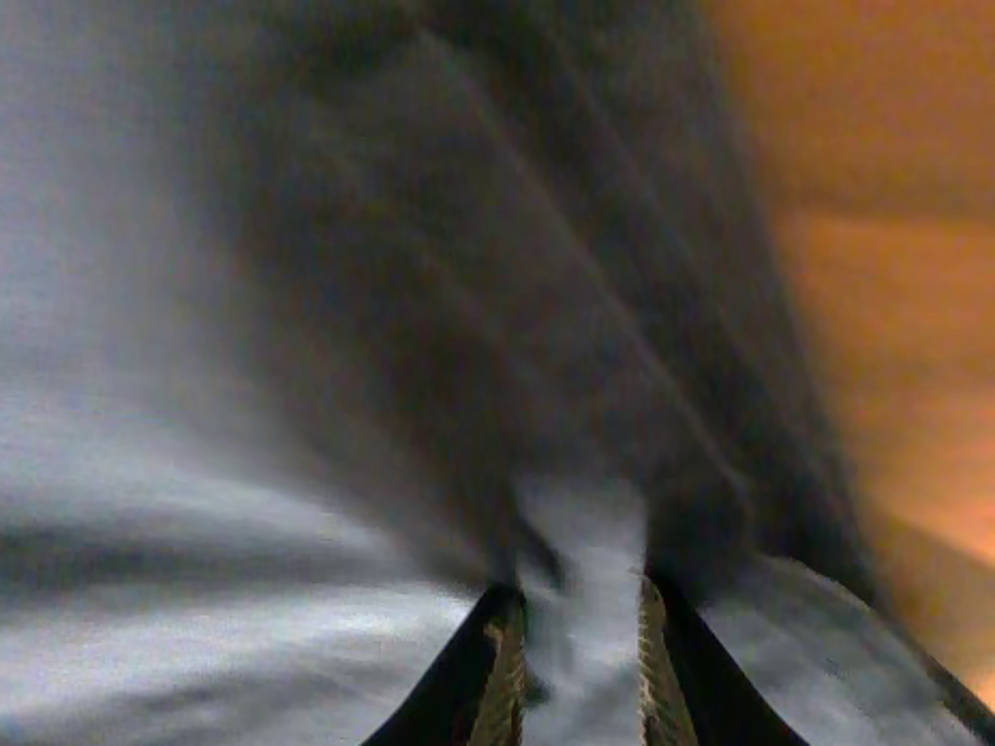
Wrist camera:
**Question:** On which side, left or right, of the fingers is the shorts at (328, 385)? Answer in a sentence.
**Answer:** For alignment with the shorts at (328, 385), the direction of travel is left.

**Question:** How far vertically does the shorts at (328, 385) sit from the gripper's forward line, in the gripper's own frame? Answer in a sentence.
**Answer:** Relative to where the jaws point in the wrist view, the shorts at (328, 385) is 3.6 centimetres up.

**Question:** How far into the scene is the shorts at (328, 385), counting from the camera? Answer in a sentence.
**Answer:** Measured from the camera, the shorts at (328, 385) is 8.3 centimetres away.

